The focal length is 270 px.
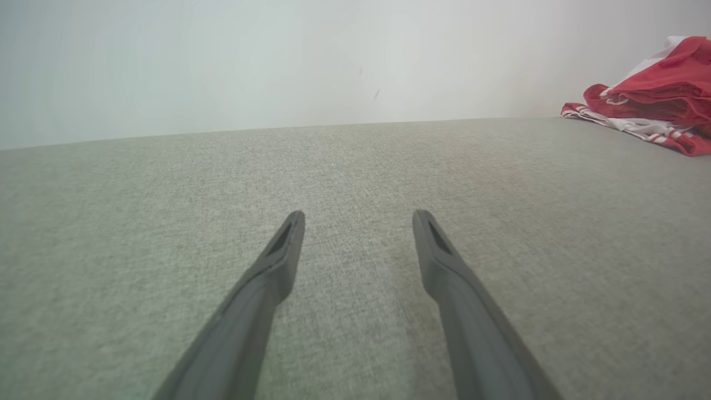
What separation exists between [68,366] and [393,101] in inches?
19.99

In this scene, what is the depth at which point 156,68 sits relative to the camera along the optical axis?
1.148ft

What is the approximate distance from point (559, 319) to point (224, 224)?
5.93 inches

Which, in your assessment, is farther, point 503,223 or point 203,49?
point 203,49

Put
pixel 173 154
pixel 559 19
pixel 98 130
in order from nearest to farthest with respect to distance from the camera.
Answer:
pixel 173 154, pixel 98 130, pixel 559 19

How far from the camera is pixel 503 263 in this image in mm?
122

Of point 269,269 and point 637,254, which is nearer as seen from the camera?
point 269,269

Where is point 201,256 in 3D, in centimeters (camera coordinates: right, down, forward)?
(-6.6, 1.9, 11.3)

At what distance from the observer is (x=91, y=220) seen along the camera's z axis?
125 millimetres

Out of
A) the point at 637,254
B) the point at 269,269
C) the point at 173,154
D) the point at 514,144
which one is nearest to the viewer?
the point at 269,269

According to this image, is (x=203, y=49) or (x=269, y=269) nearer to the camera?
(x=269, y=269)

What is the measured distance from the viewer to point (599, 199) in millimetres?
177

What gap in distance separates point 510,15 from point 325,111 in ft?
1.25

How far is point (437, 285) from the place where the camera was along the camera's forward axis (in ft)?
0.27

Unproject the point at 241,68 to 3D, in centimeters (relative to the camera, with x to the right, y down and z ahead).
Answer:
(-16.7, -21.0, 38.4)

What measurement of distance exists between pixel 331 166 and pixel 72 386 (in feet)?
0.52

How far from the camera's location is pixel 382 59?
1.451 feet

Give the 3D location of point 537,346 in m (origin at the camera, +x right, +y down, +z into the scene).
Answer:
(0.065, 0.048, 0.093)

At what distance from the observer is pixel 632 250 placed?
0.446 feet

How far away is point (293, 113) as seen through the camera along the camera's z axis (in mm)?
444

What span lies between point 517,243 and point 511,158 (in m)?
0.13

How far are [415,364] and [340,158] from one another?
0.15m

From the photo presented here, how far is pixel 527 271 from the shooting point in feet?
0.39
